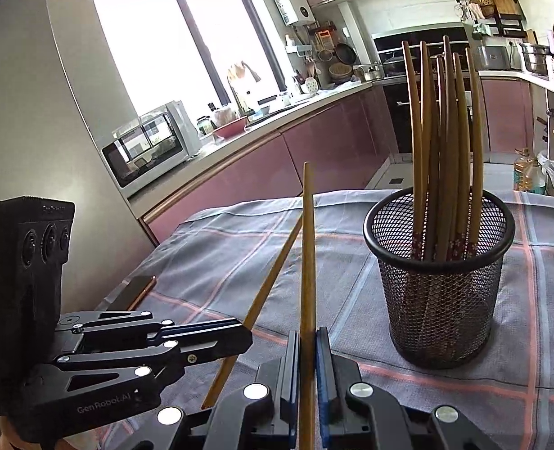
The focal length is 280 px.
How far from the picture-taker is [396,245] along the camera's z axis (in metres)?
0.165

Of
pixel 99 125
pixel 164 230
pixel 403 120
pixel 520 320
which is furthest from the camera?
pixel 403 120

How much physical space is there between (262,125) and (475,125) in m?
1.080

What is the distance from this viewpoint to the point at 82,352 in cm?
11.6

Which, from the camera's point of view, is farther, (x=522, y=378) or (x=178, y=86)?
(x=178, y=86)

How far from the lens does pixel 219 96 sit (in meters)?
1.776

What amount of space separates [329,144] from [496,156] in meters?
1.489

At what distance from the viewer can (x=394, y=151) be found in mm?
2275

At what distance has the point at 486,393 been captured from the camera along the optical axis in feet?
0.355

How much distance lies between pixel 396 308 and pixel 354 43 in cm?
298.2

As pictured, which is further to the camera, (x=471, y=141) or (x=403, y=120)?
(x=403, y=120)

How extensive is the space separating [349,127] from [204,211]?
57.58 inches

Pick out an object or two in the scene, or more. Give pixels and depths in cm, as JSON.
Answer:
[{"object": "chopstick", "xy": [308, 274], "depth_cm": 14.1}]

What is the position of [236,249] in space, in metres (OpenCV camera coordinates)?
(-0.060, 0.036, 0.404)

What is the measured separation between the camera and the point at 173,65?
4.863ft

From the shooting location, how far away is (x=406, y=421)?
0.179 ft

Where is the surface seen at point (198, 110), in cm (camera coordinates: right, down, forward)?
(-52.2, -76.0, 165.9)

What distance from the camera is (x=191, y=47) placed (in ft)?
5.154
